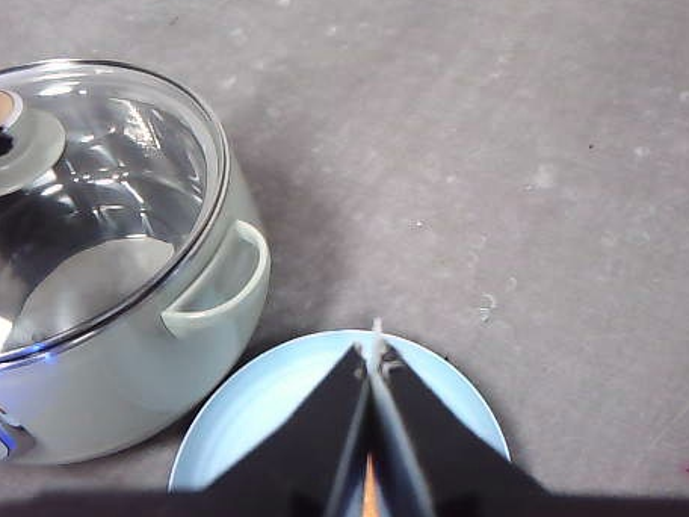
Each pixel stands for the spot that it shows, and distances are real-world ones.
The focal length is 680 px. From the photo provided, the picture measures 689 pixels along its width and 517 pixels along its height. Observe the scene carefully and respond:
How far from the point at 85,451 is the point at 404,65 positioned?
17.03 inches

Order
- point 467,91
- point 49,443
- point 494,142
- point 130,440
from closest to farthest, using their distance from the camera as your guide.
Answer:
point 49,443 → point 130,440 → point 494,142 → point 467,91

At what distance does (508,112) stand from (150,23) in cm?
39.7

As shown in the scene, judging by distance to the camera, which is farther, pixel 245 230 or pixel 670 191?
pixel 670 191

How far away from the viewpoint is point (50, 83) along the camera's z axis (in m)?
0.468

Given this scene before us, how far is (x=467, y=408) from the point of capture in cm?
42.3

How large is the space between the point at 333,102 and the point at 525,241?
0.754 ft

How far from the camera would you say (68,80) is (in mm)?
469

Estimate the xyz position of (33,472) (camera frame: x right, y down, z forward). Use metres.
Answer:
(-0.197, 0.136, 0.449)

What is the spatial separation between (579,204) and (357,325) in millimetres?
201

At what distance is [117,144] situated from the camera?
497 millimetres

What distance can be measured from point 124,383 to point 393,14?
47.8cm

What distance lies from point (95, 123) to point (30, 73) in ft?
0.167

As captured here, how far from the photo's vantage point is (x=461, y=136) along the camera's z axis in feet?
1.915

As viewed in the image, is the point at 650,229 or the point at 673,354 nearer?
the point at 673,354

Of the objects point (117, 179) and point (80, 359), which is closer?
point (80, 359)

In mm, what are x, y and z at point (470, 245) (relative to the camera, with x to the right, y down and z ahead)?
(96, -10, 514)

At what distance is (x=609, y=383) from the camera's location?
1.436ft

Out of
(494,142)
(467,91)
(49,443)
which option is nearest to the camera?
(49,443)

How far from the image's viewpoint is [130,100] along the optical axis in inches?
18.69

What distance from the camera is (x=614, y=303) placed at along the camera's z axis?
1.545 feet

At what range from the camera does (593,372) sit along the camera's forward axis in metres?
0.443

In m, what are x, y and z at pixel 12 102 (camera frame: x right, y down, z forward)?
(-0.179, -0.085, 0.375)
